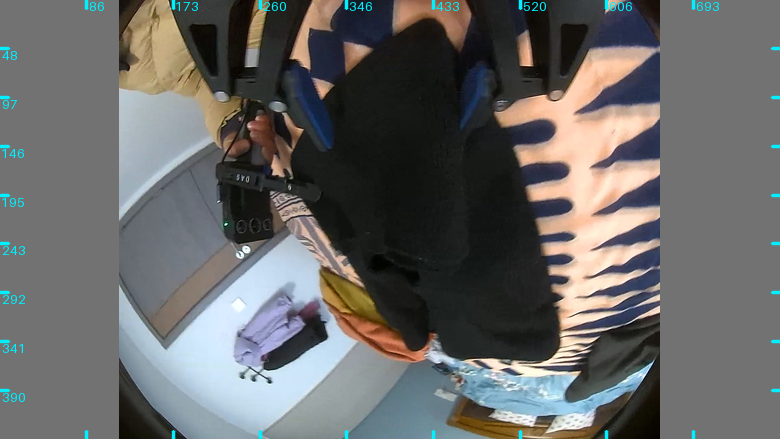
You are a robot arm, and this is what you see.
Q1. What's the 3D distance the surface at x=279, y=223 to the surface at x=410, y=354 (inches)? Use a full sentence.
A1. Taking depth into account, the surface at x=279, y=223 and the surface at x=410, y=354 are 53.3 inches apart.

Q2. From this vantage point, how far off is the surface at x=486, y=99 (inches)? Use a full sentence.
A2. The surface at x=486, y=99 lies at roughly 2.7 inches from the camera.

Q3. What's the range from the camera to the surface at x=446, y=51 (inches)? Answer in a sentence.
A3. The distance between the camera and the surface at x=446, y=51 comes out to 3.4 inches.

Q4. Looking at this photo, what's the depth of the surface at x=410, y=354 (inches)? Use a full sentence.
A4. Measured from the camera, the surface at x=410, y=354 is 15.6 inches away.

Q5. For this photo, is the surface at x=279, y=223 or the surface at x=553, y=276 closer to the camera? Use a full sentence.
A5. Checking the surface at x=279, y=223 against the surface at x=553, y=276, the one with less depth is the surface at x=553, y=276.

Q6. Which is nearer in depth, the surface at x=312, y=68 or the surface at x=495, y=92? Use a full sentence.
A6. In this photo, of the surface at x=312, y=68 and the surface at x=495, y=92, the one closer to the camera is the surface at x=495, y=92.

